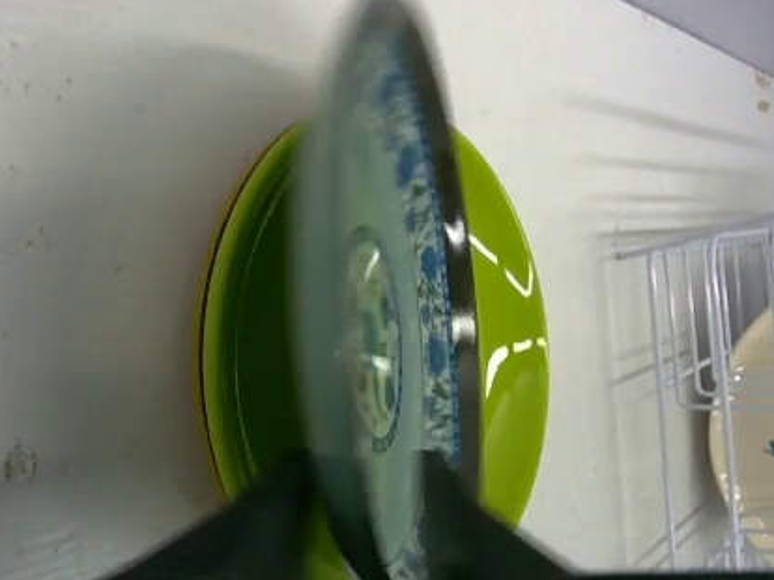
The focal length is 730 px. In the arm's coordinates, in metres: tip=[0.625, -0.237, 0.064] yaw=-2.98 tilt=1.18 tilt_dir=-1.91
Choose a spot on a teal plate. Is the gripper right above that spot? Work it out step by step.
Teal plate: pixel (384, 317)
Where the gripper would land: (211, 455)
Error right in the picture: about -0.005 m, ignoring height (the point only appears right of the landing spot because of the viewpoint)
Error up in the picture: about 0.028 m
Picture right, in the arm's axes = (cos(yaw), sin(yaw)) = (cos(-2.98), sin(-2.98)) = (-0.987, -0.161)
Picture up, in the arm's axes = (-sin(yaw), cos(yaw)) = (0.161, -0.987)
Move = error right * picture right + error up * picture up = -0.005 * (-0.987, -0.161) + 0.028 * (0.161, -0.987) = (0.009, -0.027) m
Goal = tip + move = (0.625, -0.237) + (0.009, -0.027) = (0.634, -0.264) m
Distance to move = sqrt(0.009^2 + (-0.027)^2) = 0.028 m
Lined up (within 0.02 m)? 0.028 >= 0.02, so no
